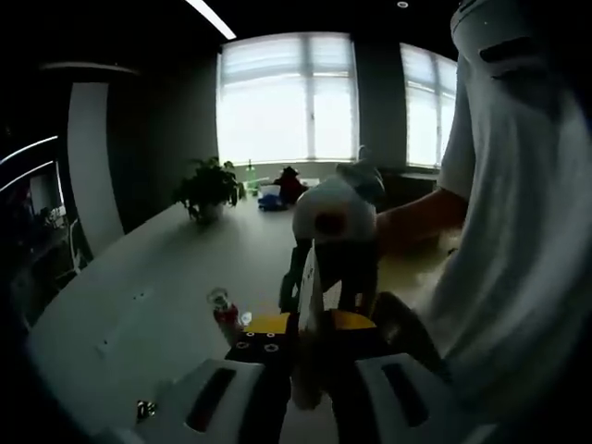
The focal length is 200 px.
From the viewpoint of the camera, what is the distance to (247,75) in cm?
195.7

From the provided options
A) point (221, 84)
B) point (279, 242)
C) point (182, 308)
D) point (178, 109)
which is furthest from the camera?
point (221, 84)

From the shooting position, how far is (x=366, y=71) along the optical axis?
181.3cm

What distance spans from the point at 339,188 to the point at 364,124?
238.1 cm

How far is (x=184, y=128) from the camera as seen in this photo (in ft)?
6.666

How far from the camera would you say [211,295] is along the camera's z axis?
0.920ft

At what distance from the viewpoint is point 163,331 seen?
0.347 metres

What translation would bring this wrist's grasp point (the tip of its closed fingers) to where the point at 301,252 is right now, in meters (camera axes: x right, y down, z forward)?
(0.003, -0.020, 0.075)

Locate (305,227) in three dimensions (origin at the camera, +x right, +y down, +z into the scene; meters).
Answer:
(0.005, 0.004, 0.176)

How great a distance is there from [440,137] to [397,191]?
4.114 ft

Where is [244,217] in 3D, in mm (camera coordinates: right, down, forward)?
(-303, -24, 1039)

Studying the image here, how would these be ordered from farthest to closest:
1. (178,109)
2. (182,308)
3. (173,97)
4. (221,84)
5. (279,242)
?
(221,84), (178,109), (173,97), (279,242), (182,308)

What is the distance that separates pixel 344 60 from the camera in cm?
181.6

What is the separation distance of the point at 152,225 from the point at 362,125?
7.745ft

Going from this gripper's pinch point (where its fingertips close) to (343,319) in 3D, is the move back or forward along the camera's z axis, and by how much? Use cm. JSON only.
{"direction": "back", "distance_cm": 2.9}

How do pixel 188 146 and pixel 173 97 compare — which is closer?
pixel 173 97

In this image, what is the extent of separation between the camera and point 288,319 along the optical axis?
0.100m

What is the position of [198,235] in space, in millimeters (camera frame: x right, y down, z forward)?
(-488, 63, 850)

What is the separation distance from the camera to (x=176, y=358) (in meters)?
0.287

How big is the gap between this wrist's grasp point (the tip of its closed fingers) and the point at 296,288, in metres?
0.061

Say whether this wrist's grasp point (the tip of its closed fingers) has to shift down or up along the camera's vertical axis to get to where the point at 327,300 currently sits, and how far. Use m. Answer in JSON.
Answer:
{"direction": "down", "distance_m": 0.151}

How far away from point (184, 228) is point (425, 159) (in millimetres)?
2871

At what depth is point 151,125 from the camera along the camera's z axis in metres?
1.591

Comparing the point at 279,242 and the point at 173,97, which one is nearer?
the point at 279,242

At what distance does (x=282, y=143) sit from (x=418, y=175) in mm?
1777

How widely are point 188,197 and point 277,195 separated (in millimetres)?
525
